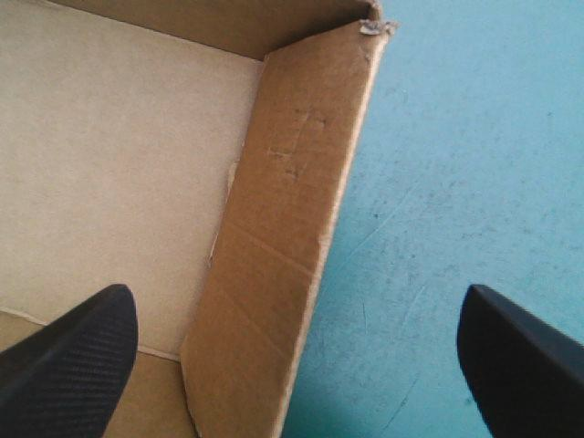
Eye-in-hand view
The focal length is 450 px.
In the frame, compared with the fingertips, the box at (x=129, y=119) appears higher.
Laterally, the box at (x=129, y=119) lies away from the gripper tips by 3.8 in to the left.
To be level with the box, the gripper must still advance 6.2 in.
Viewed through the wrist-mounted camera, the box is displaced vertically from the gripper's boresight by 0.9 in up.
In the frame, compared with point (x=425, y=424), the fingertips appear higher.
